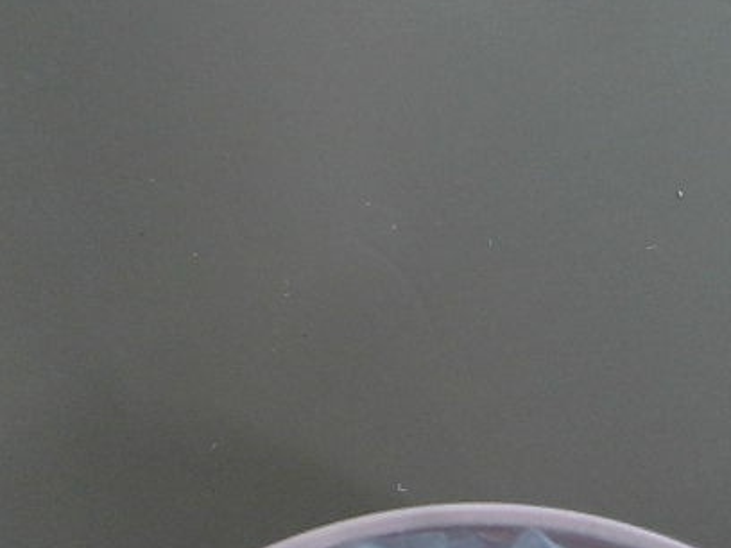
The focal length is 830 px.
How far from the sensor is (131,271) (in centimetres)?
24.7

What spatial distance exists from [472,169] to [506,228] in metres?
0.021

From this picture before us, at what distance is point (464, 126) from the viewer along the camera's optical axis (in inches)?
10.23

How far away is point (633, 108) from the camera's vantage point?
0.866 feet

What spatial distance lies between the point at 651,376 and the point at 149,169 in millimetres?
164

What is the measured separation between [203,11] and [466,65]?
0.278 feet

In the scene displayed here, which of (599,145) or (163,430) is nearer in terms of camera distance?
(163,430)

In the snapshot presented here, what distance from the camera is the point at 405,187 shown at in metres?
0.256

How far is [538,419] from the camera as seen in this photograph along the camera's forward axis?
9.72 inches

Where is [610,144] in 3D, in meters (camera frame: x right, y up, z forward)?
(0.078, 0.041, 0.262)

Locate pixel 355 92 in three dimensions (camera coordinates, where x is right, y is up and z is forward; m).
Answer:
(-0.003, 0.057, 0.259)

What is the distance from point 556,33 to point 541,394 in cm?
11.6

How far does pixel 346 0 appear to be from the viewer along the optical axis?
0.866 feet

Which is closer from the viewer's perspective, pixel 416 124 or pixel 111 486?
pixel 111 486

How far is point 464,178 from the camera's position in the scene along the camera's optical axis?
25.7 cm

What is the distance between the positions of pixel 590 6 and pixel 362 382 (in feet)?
0.469

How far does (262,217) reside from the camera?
251mm

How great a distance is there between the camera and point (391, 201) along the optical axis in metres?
0.255

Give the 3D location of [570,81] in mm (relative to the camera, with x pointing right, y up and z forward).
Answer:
(66, 62, 264)

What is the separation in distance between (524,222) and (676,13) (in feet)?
0.295
